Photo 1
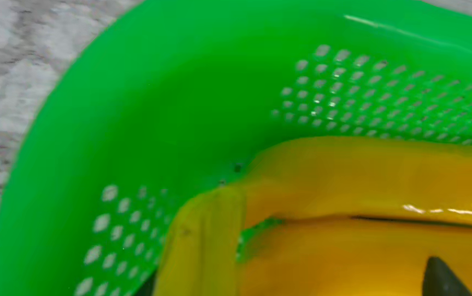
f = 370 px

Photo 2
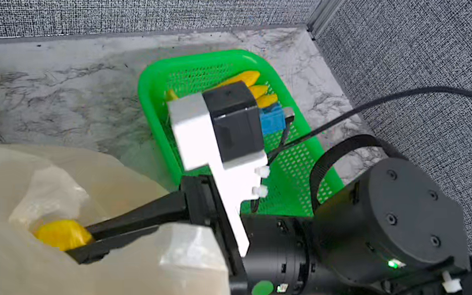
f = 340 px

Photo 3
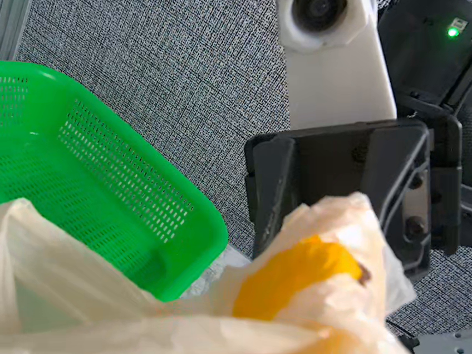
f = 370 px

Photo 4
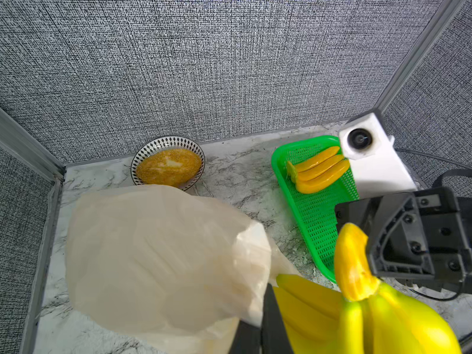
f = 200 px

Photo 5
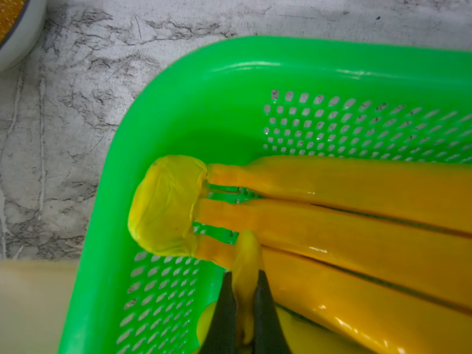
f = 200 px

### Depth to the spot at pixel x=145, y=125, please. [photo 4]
63.1 cm.

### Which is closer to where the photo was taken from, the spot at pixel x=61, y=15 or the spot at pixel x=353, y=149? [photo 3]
The spot at pixel x=353, y=149.

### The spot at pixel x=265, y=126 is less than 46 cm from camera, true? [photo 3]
No.

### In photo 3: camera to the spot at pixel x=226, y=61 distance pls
64.2 cm.

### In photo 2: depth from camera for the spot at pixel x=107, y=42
62.2 cm.

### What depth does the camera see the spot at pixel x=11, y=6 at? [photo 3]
64.6 cm.

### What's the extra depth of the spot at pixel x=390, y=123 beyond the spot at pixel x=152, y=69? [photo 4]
25.3 cm.

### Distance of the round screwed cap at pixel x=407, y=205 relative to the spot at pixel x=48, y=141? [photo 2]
47.9 cm.

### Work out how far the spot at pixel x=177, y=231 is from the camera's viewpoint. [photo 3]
51.2 cm.

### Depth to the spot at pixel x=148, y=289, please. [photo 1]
8.4 cm.

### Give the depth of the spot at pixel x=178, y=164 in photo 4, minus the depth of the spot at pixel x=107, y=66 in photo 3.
-10.7 cm.

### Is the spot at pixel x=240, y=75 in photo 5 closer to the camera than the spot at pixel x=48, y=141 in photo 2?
Yes.

